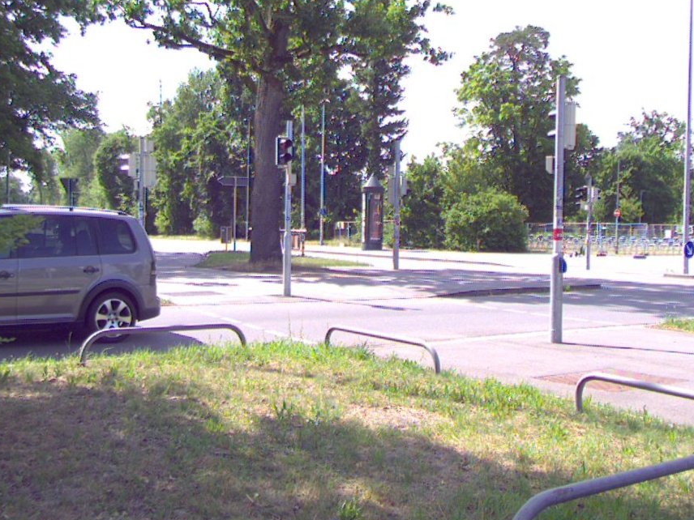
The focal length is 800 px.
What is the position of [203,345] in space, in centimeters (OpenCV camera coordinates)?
(-154, 88, 846)

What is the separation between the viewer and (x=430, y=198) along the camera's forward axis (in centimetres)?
5931

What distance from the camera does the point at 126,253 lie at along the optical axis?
394 inches

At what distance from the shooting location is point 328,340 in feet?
30.6

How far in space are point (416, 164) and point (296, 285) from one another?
147ft

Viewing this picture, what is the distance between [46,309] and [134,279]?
1149 mm

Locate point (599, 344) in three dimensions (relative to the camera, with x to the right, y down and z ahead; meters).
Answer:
(3.12, 1.01, 10.34)

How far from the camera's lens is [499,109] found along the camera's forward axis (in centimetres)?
7848

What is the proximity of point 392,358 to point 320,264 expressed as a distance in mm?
16052

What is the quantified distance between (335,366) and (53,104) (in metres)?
24.6

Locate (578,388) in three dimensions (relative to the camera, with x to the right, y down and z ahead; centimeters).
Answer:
(199, 106, 717)

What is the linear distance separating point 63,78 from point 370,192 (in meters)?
28.7

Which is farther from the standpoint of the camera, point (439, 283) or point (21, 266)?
point (439, 283)

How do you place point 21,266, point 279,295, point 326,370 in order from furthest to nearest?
1. point 279,295
2. point 21,266
3. point 326,370

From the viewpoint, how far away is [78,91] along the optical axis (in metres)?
31.6

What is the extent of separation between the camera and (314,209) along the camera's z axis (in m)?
76.3

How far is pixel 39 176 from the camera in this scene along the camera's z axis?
64765 mm

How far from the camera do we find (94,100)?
114 ft

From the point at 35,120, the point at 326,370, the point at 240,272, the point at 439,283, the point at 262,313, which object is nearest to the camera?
the point at 326,370

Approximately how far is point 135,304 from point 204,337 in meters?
0.96

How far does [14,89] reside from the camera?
107 feet

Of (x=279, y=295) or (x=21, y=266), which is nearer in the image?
(x=21, y=266)

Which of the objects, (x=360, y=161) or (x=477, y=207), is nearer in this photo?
(x=477, y=207)
